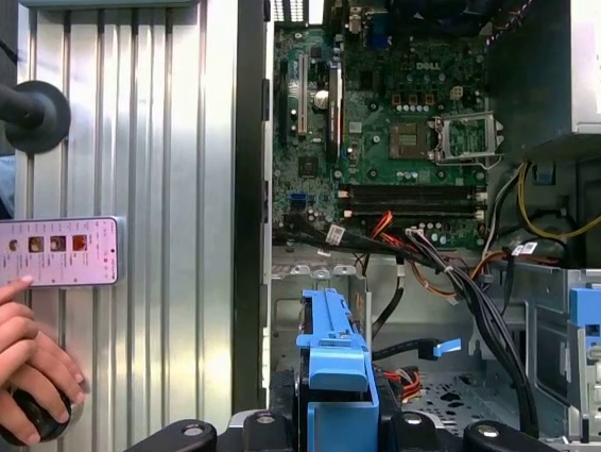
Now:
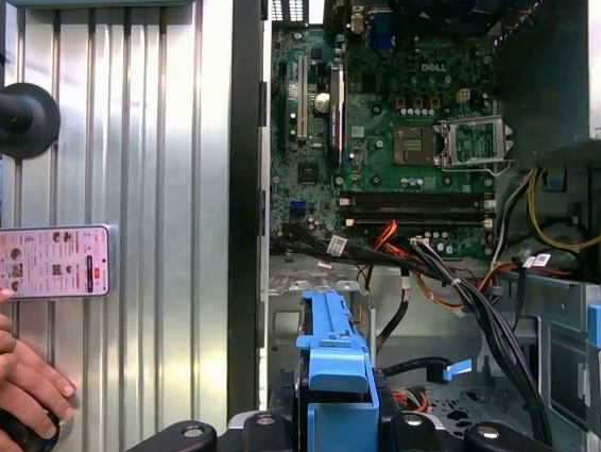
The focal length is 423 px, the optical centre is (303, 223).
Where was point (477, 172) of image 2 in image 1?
[469, 166]
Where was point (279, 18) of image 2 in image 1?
[280, 19]
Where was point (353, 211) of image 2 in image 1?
[351, 203]
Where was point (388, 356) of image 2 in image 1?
[383, 339]
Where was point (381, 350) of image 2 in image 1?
[377, 335]
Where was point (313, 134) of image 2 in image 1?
[313, 130]
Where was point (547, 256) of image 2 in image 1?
[534, 244]
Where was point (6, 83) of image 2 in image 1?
[19, 81]
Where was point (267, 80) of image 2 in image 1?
[269, 77]
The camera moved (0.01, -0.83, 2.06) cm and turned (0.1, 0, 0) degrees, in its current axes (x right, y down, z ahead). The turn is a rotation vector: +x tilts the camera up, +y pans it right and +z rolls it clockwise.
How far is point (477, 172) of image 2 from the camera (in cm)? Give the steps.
In image 1: (469, 166)
Lens distortion: small
With the camera's turn undone = (469, 166) rotated by (-0.1, 0, 0) degrees = (469, 167)
Parallax in x = 469 - 477 = -8 px, too small to triangulate
Estimated depth ≈ 44.1 cm
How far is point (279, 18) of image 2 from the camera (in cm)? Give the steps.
In image 1: (280, 19)
Lens distortion: small
With the camera's turn undone = (280, 19) rotated by (-0.1, 0, 0) degrees = (280, 20)
Parallax in y = 20 - 18 = 2 px, too small to triangulate
Estimated depth ≈ 43.3 cm
